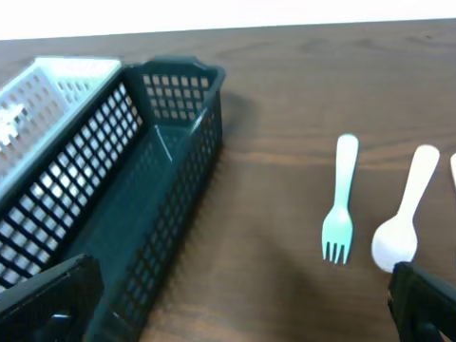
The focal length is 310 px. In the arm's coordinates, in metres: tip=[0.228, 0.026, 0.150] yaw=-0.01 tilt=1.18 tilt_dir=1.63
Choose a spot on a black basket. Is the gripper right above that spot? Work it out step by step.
Black basket: pixel (99, 203)
Going straight down, the gripper lands: below the picture
Gap right in the picture ≈ -0.177 m
Gap up in the picture ≈ 0.153 m
Picture right, in the arm's axes = (cos(yaw), sin(yaw)) = (cos(-0.01), sin(-0.01)) = (1.000, -0.010)
Picture up, in the arm's axes = (-sin(yaw), cos(yaw)) = (0.010, 1.000)
Move = gap right × picture right + gap up × picture up = -0.177 × (1.000, -0.010) + 0.153 × (0.010, 1.000) = (-0.175, 0.155) m
Target = tip + move = (0.228, 0.026) + (-0.175, 0.155) = (0.053, 0.181) m
Length of the move = √((-0.175)² + 0.155²) = 0.234 m
Lined up (within 0.02 m)? 0.234 ≥ 0.02, so no
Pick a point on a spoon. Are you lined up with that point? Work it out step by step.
Spoon: pixel (394, 238)
Going straight down, the gripper lands: below the picture
Gap right in the picture ≈ 0.105 m
Gap up in the picture ≈ 0.097 m
Picture right, in the arm's axes = (cos(yaw), sin(yaw)) = (cos(-0.01), sin(-0.01)) = (1.000, -0.010)
Picture up, in the arm's axes = (-sin(yaw), cos(yaw)) = (0.010, 1.000)
Move = gap right × picture right + gap up × picture up = 0.105 × (1.000, -0.010) + 0.097 × (0.010, 1.000) = (0.106, 0.096) m
Target = tip + move = (0.228, 0.026) + (0.106, 0.096) = (0.334, 0.122) m
Length of the move = √(0.106² + 0.096²) = 0.143 m
Lined up (within 0.02 m)? 0.143 ≥ 0.02, so no
